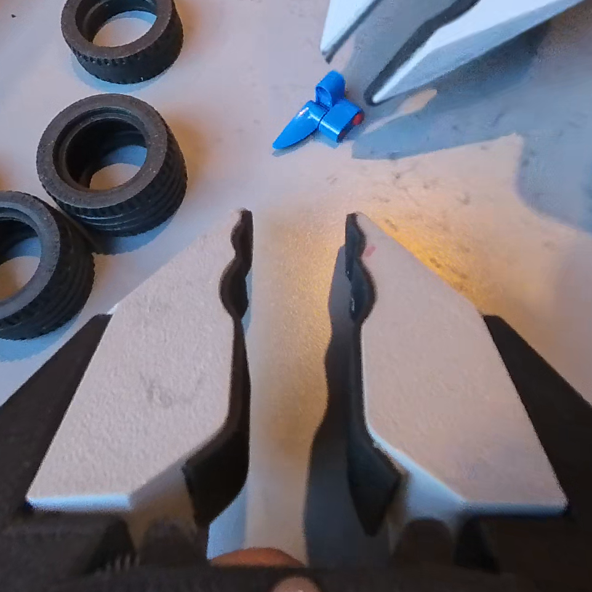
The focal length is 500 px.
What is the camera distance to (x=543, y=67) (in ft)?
0.585

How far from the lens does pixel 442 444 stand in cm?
7.2

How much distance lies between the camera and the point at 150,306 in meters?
0.097

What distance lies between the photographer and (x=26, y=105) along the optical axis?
7.27 inches

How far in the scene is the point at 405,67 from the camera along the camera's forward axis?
14.4cm

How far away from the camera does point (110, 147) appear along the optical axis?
0.174 metres

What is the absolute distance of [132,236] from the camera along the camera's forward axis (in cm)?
16.8

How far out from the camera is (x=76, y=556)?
0.060 m
